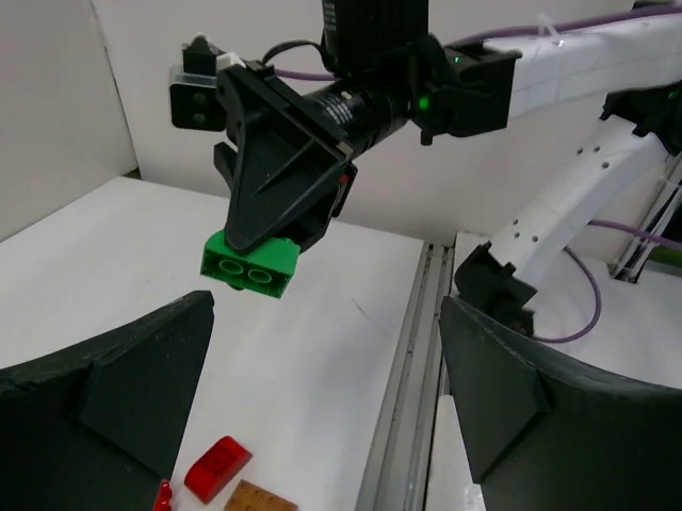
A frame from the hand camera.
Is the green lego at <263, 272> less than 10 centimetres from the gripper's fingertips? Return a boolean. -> true
